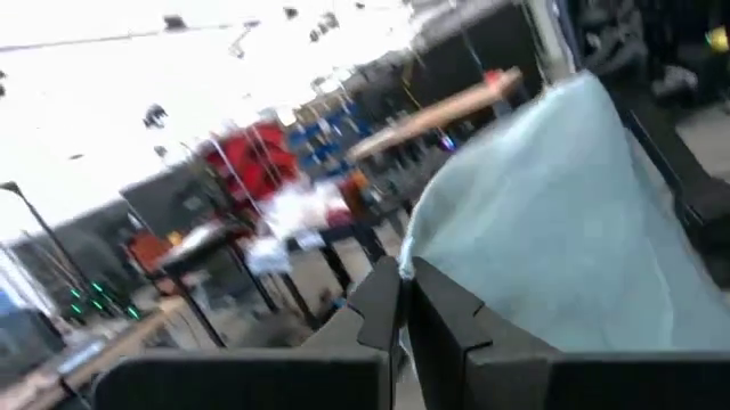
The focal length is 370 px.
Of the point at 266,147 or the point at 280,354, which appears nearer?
the point at 280,354

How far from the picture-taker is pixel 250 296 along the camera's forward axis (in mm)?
2843

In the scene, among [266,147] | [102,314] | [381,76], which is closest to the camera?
[102,314]

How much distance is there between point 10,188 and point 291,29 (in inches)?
98.00

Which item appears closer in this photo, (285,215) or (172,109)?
(285,215)

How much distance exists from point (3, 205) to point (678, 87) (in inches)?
118.59

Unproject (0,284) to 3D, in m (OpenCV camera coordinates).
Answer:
(-2.114, 0.434, 2.107)

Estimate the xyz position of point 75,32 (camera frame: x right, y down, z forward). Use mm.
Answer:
(-2030, -1227, 2537)

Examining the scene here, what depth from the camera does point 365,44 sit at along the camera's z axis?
3612 mm

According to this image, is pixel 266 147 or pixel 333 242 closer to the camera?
pixel 333 242

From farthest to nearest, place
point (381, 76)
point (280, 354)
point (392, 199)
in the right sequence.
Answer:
point (381, 76) → point (392, 199) → point (280, 354)

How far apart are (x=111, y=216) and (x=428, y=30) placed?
2.817 metres

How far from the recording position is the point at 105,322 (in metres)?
2.122

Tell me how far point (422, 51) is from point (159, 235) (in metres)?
2.481

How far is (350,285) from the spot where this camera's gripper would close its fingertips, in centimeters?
249.8

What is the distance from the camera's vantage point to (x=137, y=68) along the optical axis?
2.738 m

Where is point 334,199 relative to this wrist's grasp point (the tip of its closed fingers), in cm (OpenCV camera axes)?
(-16.9, -6.2, 165.3)

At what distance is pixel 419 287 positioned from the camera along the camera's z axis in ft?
0.278

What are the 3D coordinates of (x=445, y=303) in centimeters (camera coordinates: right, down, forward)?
(1.6, 1.9, 7.5)

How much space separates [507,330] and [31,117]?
3.167 m

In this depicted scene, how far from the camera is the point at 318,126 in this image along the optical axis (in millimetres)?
2961

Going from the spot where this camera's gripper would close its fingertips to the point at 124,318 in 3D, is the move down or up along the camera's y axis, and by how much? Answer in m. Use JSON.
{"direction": "down", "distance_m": 0.601}

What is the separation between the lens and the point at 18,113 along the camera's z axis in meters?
2.275

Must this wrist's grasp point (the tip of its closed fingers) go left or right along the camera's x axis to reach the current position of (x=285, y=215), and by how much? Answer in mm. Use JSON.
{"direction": "left", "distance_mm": 439}

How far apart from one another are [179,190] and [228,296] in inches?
33.70

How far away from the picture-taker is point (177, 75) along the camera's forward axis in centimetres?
290.1

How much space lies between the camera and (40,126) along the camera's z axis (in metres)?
2.328
